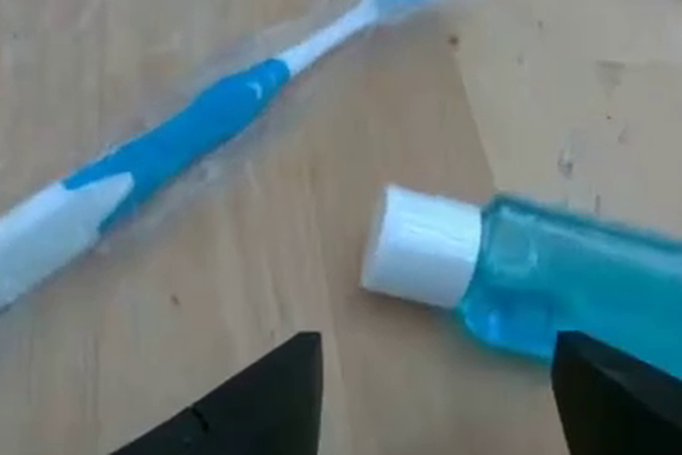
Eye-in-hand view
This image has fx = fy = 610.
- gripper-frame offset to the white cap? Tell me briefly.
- That's 0.2 centimeters to the left, 1.5 centimeters up and 1.9 centimeters forward.
